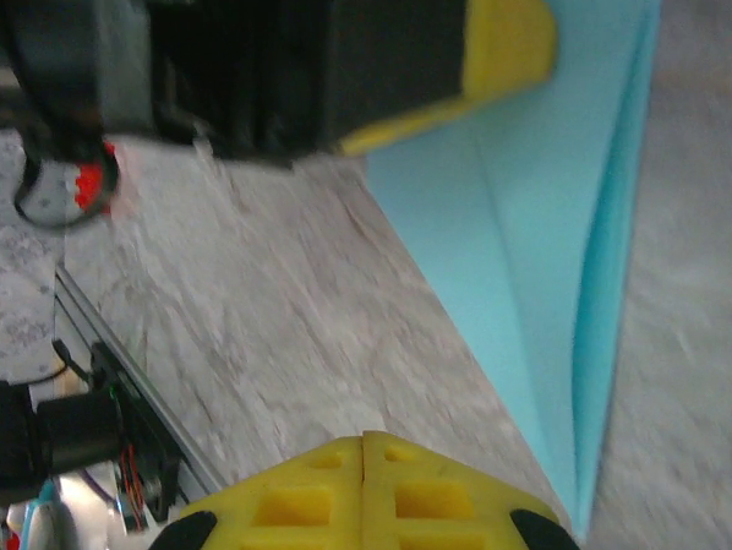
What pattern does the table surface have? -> grey marble-like streaks
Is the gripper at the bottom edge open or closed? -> closed
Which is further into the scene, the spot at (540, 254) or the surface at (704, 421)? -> The spot at (540, 254).
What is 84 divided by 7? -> 84 divided by 7 is 12.
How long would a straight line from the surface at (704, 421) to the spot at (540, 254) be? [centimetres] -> 5.6 centimeters.
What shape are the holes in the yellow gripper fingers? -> roughly rectangular
